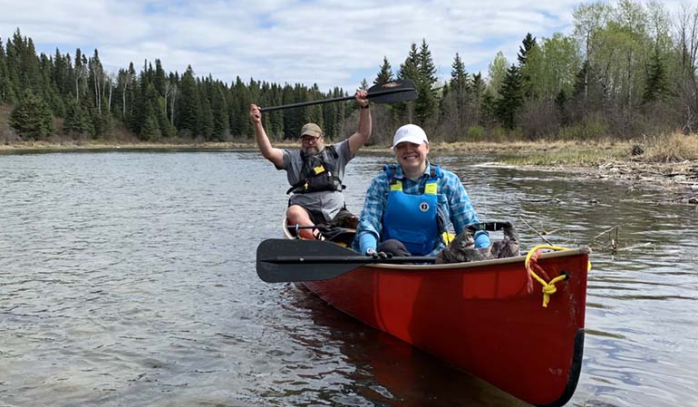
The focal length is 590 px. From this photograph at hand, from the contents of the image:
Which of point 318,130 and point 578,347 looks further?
point 318,130

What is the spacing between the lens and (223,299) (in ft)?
21.8

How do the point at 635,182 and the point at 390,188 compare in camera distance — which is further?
the point at 635,182

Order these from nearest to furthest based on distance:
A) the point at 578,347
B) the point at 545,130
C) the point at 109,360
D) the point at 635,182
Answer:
the point at 578,347 < the point at 109,360 < the point at 635,182 < the point at 545,130

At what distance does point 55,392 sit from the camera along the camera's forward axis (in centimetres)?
410

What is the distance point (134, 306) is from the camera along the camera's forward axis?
623 centimetres

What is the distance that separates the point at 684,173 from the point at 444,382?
15289mm

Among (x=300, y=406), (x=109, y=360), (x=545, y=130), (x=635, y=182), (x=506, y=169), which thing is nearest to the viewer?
(x=300, y=406)

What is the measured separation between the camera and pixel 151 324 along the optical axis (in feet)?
18.5

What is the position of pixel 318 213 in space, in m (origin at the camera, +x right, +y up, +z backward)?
(-0.39, -0.13, -7.49)

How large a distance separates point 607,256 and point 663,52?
51770 millimetres

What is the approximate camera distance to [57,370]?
4483 millimetres

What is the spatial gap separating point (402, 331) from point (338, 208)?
3.06 meters

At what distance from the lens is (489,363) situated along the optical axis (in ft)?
12.7

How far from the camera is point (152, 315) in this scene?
19.5 feet

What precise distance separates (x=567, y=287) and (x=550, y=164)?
992 inches

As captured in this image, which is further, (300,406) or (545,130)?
(545,130)

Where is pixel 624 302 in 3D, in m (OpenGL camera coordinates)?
(2.79, -1.00, -5.93)

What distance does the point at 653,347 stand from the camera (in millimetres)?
4738

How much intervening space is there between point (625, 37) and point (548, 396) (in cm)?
5266

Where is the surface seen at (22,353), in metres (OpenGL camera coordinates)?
(-2.70, -1.25, -4.81)

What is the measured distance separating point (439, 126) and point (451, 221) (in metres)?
58.8

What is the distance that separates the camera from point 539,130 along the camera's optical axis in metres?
50.0
